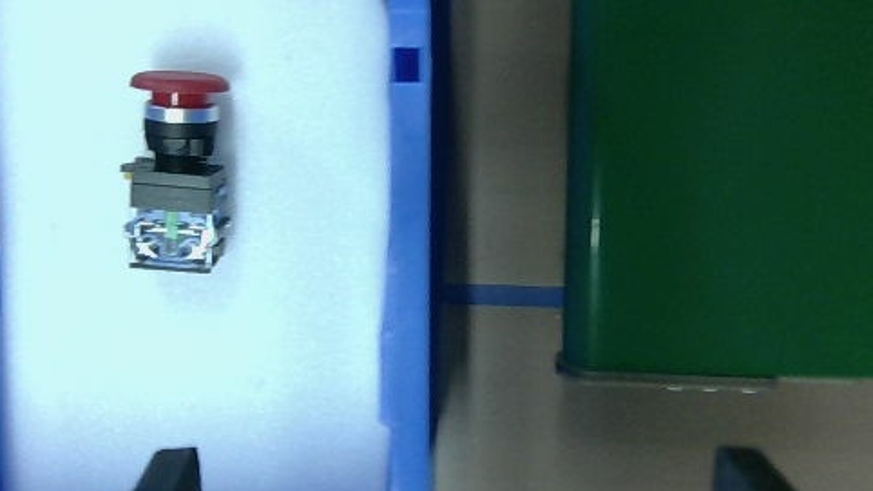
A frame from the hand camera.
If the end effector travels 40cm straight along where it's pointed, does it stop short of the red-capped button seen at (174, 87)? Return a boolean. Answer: false
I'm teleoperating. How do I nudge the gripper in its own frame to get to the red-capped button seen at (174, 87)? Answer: It's 10.0cm left, 6.7cm up and 16.9cm forward in the gripper's frame.
